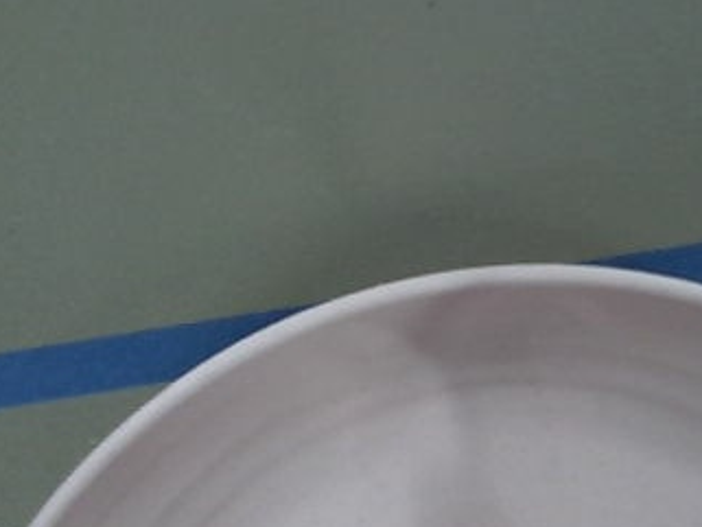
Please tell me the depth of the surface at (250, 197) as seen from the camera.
approximately 18.7 centimeters
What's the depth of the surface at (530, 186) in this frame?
approximately 18.3 centimeters
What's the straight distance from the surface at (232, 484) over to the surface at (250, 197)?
approximately 5.1 centimeters
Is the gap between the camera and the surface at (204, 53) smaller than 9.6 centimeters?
no
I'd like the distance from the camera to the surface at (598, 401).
approximately 17.3 centimeters
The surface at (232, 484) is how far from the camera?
approximately 17.7 centimeters
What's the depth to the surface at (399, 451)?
approximately 17.9 centimeters
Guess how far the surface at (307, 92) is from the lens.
approximately 18.6 centimeters
